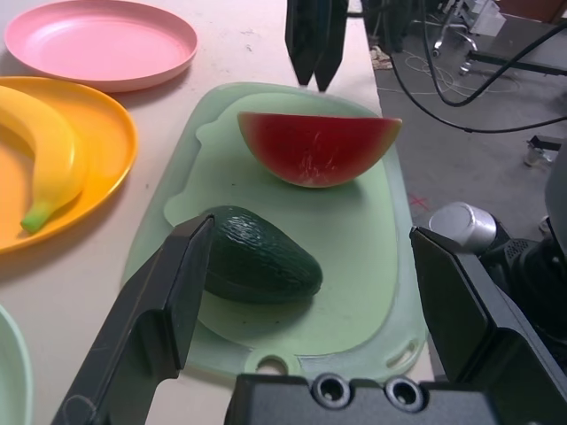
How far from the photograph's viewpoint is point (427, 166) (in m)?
1.771

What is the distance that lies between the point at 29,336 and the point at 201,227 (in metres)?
0.165

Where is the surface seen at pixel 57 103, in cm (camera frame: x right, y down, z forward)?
(-20.8, -10.2, 31.9)

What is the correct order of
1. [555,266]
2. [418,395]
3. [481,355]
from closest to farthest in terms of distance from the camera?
[418,395] → [481,355] → [555,266]

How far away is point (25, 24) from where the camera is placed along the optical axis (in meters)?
0.383

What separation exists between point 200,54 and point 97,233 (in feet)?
0.949

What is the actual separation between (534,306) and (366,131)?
30.5cm

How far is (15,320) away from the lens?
206 mm

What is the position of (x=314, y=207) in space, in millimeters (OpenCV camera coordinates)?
(27, -5, 296)

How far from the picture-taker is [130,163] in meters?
0.274

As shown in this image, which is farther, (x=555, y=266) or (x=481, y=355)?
(x=555, y=266)

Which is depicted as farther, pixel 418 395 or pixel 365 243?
pixel 365 243

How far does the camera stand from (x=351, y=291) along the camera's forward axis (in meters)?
0.246

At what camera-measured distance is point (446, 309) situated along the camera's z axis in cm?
9.8

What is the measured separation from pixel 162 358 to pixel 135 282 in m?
0.019

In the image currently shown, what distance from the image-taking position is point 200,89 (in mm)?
391

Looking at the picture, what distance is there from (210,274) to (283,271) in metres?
0.041

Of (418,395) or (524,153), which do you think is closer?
(418,395)

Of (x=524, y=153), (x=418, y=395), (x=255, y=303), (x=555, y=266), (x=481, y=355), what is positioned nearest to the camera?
(x=418, y=395)

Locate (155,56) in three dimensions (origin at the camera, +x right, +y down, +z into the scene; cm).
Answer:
(-15.2, -18.8, 41.3)

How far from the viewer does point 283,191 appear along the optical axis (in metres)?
0.303

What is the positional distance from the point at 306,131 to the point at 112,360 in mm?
227

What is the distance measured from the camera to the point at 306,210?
29.3cm
